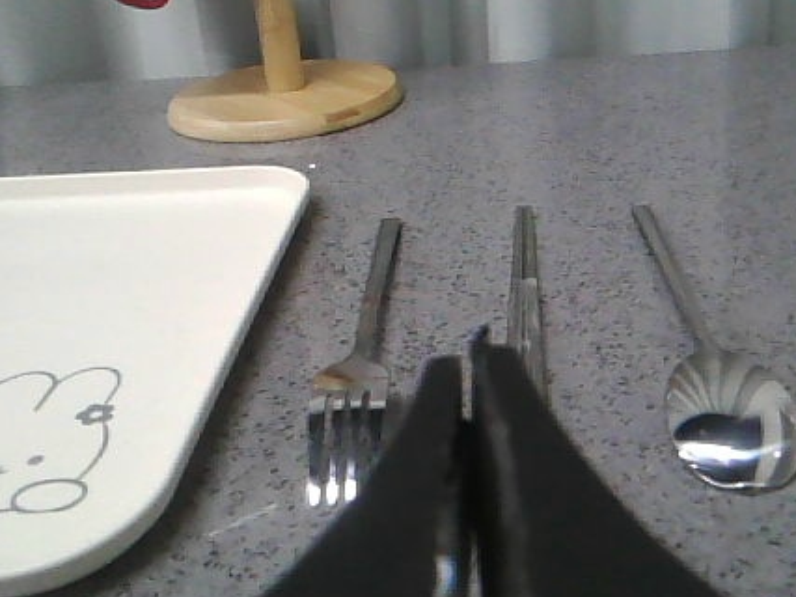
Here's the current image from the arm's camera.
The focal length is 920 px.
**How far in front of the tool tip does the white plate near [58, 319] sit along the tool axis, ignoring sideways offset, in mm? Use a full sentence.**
Moving straight along its axis, the tool tip reaches the level of the white plate near [58, 319] after 212 mm.

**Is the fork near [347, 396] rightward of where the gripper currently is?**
No.

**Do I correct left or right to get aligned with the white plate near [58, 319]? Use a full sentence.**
To center on the white plate near [58, 319], the arm must translate left.

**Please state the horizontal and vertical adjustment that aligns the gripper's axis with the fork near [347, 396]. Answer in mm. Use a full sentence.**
The in-plane displacement from the gripper axis to the fork near [347, 396] amounts to 36 mm left and 86 mm down.

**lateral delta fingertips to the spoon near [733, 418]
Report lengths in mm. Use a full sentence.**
The lateral move that lines the hand up with the spoon near [733, 418] is 74 mm right.

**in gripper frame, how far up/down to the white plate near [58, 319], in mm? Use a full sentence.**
In gripper coordinates, the vertical correction needed to align with the white plate near [58, 319] is 108 mm down.

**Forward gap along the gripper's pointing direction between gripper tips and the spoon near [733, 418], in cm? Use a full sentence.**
Ignoring sideways offset, the spoon near [733, 418] is ahead of the fingertips along the gripper's axis by 12 cm.

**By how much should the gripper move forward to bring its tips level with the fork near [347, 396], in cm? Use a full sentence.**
The forward distance from the fingertips along the tool axis to the fork near [347, 396] is 13 cm.

